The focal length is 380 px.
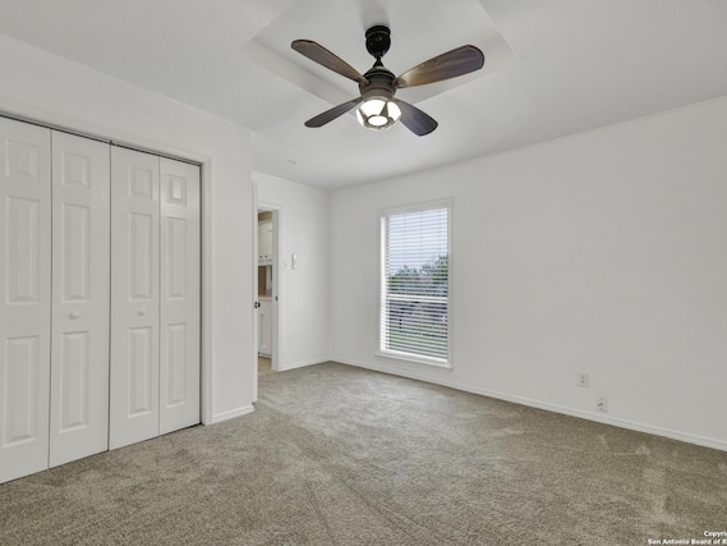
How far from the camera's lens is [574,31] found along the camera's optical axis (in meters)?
2.07

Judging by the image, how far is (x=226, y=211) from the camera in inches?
126

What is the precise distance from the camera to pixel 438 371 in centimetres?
442

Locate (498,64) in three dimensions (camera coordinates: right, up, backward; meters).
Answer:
(0.82, 1.27, -2.37)

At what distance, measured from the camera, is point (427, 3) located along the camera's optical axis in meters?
1.87

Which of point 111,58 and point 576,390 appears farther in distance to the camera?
point 576,390

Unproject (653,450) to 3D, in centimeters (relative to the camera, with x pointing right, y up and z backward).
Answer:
(205, -126, -280)

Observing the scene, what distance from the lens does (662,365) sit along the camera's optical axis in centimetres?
309

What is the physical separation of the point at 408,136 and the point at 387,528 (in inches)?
116

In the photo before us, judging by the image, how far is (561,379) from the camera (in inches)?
140

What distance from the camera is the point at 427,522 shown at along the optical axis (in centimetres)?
192

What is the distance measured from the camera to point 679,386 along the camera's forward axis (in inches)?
119

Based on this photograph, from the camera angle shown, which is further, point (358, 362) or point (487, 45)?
point (358, 362)

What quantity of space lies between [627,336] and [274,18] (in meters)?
3.46

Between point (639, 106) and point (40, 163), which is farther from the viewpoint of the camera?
point (639, 106)

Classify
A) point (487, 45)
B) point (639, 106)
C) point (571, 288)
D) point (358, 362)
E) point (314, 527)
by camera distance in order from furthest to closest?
point (358, 362) > point (571, 288) > point (639, 106) > point (487, 45) > point (314, 527)

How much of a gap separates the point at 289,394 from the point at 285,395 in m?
0.06

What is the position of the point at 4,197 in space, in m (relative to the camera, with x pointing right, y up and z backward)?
(-2.05, 0.43, -2.10)

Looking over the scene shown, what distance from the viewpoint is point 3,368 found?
210cm

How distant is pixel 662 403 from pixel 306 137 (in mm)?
3667

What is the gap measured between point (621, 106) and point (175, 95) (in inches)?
131

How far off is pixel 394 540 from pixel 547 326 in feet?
8.41

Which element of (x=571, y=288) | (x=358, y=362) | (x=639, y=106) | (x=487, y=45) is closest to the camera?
(x=487, y=45)
